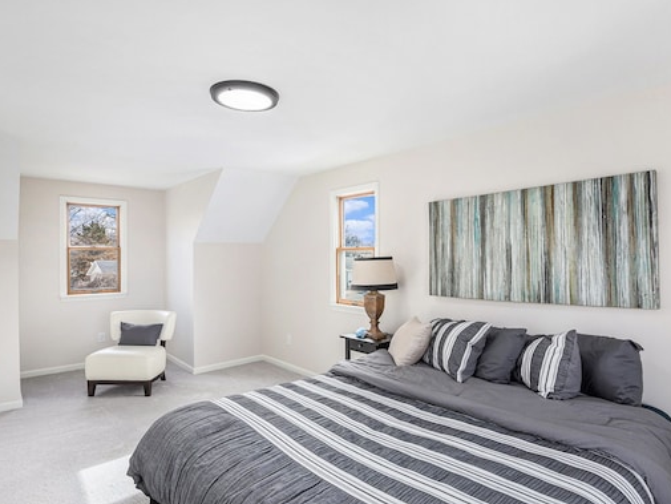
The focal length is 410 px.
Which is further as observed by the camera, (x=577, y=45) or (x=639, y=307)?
(x=639, y=307)

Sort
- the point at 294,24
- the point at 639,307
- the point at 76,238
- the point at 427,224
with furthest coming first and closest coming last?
the point at 76,238 → the point at 427,224 → the point at 639,307 → the point at 294,24

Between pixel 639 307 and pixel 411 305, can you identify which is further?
pixel 411 305

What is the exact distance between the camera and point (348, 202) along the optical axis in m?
4.69

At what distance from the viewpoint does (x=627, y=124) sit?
2.44 meters

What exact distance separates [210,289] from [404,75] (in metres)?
4.05

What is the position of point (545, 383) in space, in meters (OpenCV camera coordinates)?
(1.20, 0.75, 2.26)

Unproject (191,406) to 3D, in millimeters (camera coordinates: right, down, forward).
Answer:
(-769, 835, 2293)

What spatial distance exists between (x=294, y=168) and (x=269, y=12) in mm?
2964

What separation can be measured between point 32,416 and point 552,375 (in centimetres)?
444

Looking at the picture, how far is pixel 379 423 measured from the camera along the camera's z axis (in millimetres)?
2032

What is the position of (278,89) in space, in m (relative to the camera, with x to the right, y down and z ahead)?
(-0.34, -0.98, 2.53)

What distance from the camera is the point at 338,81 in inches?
94.6

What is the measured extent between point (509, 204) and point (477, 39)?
1439mm

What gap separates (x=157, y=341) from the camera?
16.0 ft

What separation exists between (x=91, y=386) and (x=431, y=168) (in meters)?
4.11

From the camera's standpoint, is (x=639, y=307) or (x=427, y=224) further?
(x=427, y=224)

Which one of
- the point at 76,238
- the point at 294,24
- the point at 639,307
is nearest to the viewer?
the point at 294,24

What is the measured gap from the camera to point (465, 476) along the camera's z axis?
1.51 m

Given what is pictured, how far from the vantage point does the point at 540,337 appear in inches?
101

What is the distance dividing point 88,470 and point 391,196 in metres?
3.22

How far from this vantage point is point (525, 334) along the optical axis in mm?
2678

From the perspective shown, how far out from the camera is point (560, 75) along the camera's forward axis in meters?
2.23
